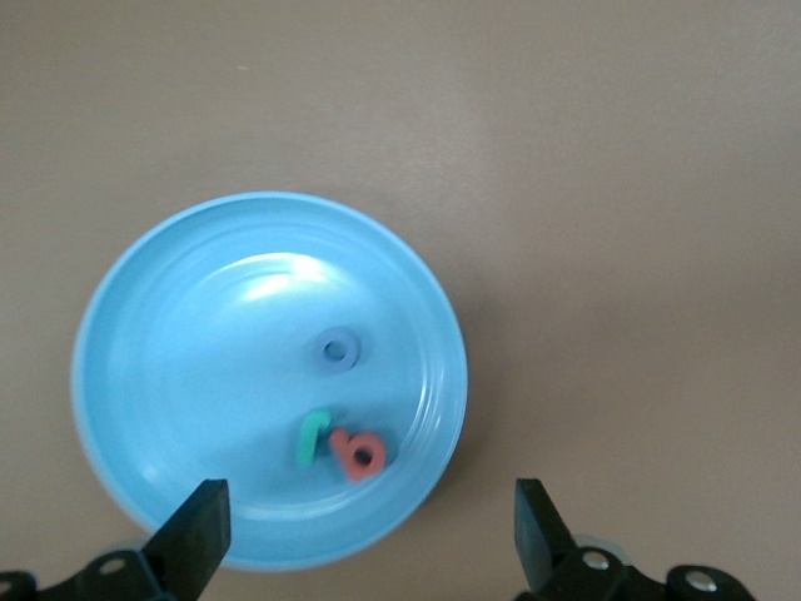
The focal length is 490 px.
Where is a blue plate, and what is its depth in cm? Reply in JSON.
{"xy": [202, 374], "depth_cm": 26.2}
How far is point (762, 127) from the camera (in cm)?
28.3
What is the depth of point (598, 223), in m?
0.280
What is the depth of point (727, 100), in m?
0.280
